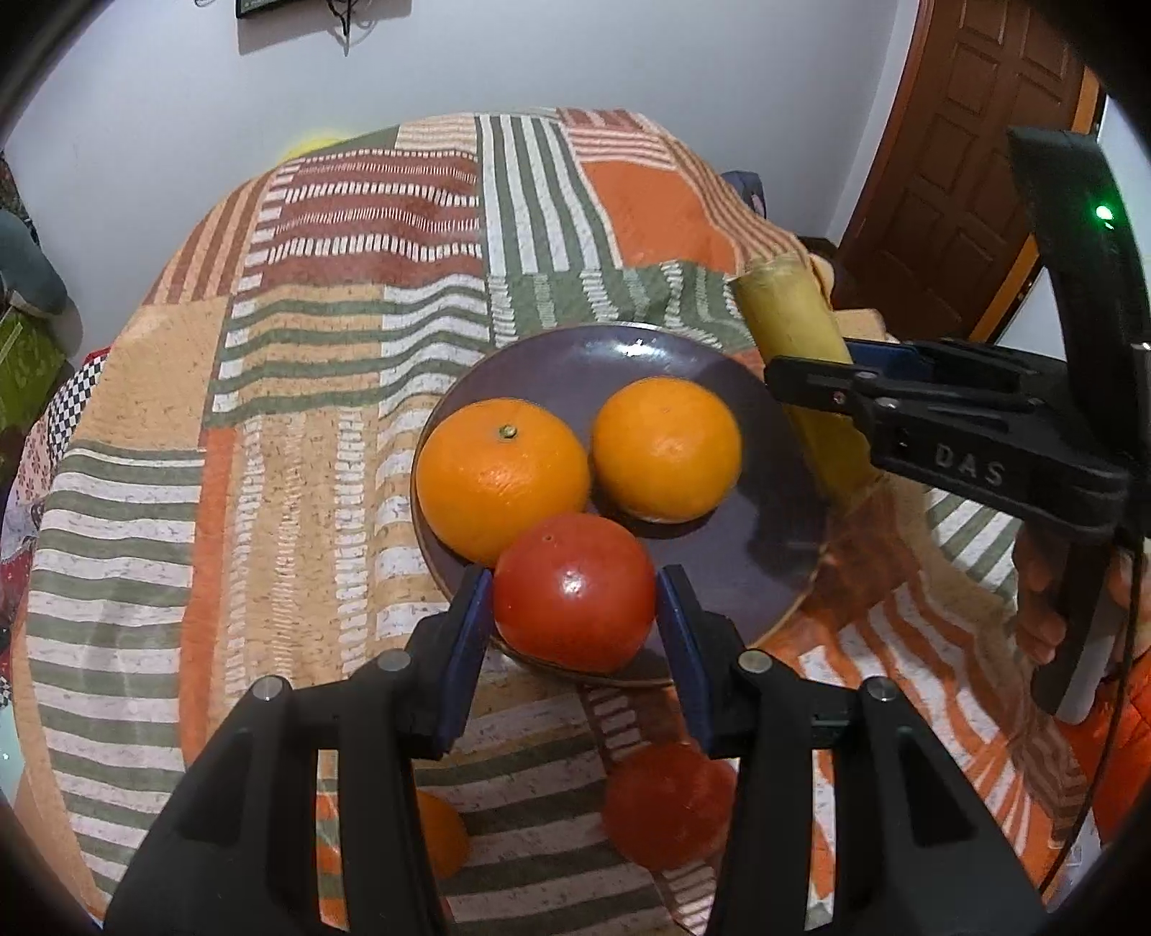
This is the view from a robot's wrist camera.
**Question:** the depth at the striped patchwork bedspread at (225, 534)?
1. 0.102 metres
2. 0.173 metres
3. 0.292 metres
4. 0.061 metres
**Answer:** 2. 0.173 metres

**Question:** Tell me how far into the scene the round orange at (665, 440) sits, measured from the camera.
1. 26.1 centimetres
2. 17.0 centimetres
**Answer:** 2. 17.0 centimetres

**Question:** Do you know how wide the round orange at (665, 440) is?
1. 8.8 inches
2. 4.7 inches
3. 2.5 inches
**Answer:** 3. 2.5 inches

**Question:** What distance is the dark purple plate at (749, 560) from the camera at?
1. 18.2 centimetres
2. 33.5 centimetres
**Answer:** 1. 18.2 centimetres

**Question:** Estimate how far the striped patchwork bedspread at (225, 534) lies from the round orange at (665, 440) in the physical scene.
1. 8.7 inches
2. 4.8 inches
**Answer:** 1. 8.7 inches

